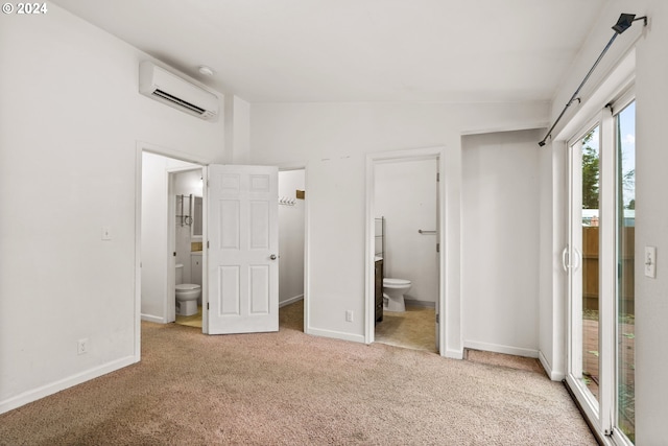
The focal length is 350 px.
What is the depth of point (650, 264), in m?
1.333
